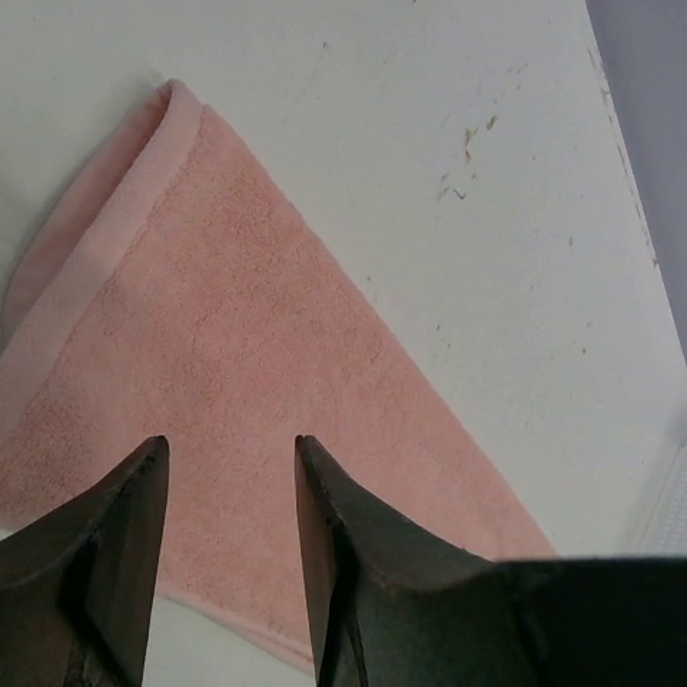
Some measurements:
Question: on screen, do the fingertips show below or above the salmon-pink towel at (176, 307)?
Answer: Below.

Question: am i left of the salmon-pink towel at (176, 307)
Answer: no

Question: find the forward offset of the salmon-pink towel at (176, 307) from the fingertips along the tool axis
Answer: Roughly 9.3 centimeters.

